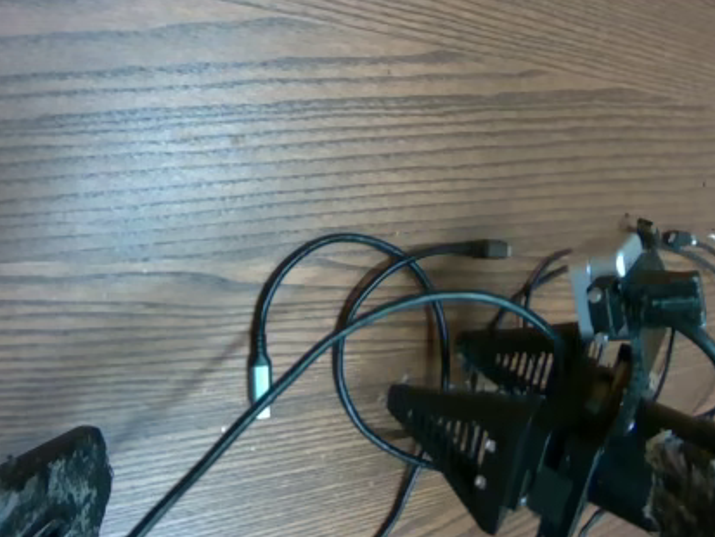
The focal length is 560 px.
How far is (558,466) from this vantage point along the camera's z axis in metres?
0.231

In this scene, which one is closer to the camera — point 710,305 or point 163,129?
point 163,129

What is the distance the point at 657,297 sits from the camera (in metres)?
0.220

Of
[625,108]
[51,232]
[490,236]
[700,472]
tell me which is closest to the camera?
[700,472]

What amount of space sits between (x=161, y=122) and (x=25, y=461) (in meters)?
0.202

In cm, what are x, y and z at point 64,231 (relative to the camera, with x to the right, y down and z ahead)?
(-12.3, -1.6, 24.4)

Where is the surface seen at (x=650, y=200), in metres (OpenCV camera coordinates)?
(0.228, -0.053, 0.424)

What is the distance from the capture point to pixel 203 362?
0.276m

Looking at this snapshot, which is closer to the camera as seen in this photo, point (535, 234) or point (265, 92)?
point (265, 92)

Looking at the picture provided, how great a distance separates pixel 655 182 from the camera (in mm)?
426

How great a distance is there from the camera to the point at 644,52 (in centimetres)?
40.6

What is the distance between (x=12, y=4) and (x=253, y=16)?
98 millimetres

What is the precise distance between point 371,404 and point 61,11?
0.241m

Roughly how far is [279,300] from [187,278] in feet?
0.155

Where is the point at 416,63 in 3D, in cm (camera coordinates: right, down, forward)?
(3.4, -11.6, 31.6)

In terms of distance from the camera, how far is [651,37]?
409 millimetres

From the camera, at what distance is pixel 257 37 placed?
0.273 meters

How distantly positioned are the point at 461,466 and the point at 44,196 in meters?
0.218

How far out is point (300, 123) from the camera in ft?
0.943

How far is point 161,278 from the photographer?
26.4cm

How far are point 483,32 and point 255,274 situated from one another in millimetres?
201

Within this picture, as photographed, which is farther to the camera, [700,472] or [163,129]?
[163,129]

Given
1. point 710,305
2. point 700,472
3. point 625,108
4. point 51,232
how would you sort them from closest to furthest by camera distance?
point 700,472 < point 51,232 < point 625,108 < point 710,305
